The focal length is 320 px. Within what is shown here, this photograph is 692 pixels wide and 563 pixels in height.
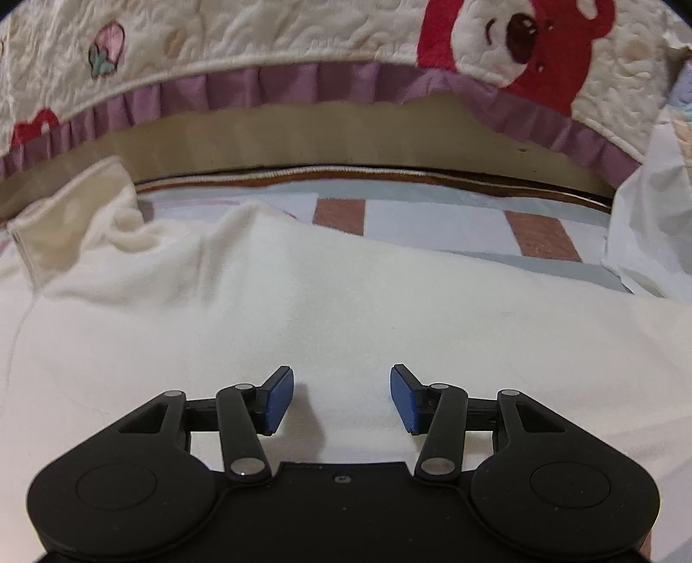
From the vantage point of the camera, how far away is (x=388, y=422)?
0.496ft

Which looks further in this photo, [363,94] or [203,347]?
[363,94]

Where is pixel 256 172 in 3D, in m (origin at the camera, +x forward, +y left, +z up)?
(0.342, 0.099, 0.146)

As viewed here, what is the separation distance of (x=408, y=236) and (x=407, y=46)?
0.601 ft

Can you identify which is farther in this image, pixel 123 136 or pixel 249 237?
pixel 123 136

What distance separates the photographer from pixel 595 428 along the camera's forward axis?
141 mm

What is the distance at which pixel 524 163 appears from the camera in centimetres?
30.3

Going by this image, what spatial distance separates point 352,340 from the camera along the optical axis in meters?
0.180

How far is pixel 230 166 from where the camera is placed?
35.0 cm

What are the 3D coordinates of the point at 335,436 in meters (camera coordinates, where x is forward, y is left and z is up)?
(0.146, 0.003, -0.067)

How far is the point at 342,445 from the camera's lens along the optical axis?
14.5 cm

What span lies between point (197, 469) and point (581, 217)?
0.402m

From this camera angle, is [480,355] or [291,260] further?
[291,260]

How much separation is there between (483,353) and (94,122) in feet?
1.638

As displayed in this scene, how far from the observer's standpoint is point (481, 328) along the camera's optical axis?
0.605ft

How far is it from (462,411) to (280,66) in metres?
0.322

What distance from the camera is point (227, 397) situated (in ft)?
0.287

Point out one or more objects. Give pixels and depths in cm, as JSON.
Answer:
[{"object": "cream garment", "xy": [303, 303], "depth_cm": 19.4}]
